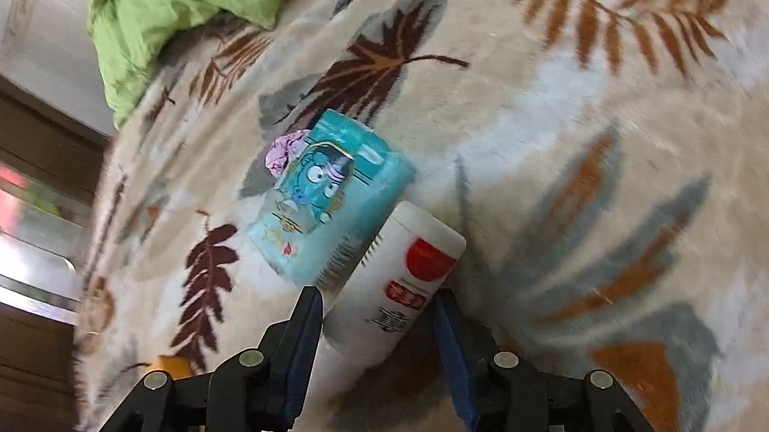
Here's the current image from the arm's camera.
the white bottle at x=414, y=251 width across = 2.7cm.
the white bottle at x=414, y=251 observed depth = 10.5cm.
